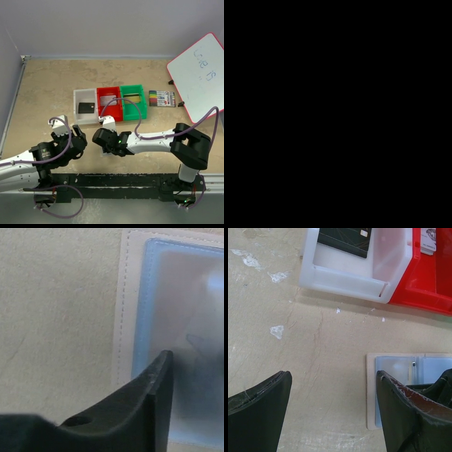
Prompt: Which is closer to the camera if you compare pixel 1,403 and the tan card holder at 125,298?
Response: tan card holder at 125,298

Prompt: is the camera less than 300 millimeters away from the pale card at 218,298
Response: Yes

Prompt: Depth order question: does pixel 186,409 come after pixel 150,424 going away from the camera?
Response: Yes

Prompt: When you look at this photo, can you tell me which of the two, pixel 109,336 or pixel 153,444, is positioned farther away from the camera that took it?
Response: pixel 109,336

